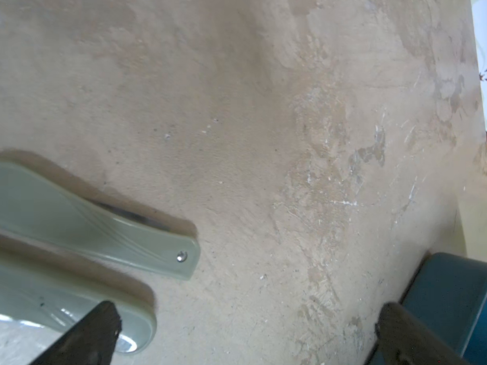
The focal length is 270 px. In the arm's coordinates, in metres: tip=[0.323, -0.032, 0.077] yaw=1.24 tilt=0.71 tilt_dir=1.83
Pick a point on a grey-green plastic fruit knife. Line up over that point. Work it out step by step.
Grey-green plastic fruit knife: pixel (10, 196)
Spot straight below the gripper: (186, 262)
Gap right in the image ≈ -0.068 m
Gap up in the image ≈ 0.041 m
Image right, in the arm's axes = (cos(yaw), sin(yaw)) = (cos(1.24), sin(1.24)) = (0.325, 0.946)
Image up, in the arm's axes = (-sin(yaw), cos(yaw)) = (-0.946, 0.325)
Move = gap right · image right + gap up · image up = -0.068 · (0.325, 0.946) + 0.041 · (-0.946, 0.325) = (-0.061, -0.051) m
Goal = tip + move = (0.323, -0.032) + (-0.061, -0.051) = (0.262, -0.083) m
Distance to move = √((-0.061)² + (-0.051)²) = 0.080 m
Already lined up (within 0.02 m)? 0.080 ≥ 0.02, so no
